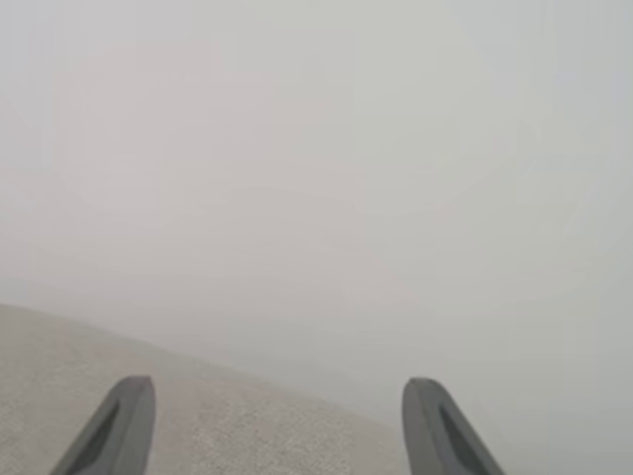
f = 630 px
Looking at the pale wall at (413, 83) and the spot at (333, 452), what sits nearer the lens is the spot at (333, 452).
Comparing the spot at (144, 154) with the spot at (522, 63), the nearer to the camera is the spot at (522, 63).
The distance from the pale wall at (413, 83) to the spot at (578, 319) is 19.6 cm.
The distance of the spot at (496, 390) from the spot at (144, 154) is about 36.7 cm.
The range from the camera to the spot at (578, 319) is 44.0 cm.
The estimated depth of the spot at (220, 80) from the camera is 51.8 cm.
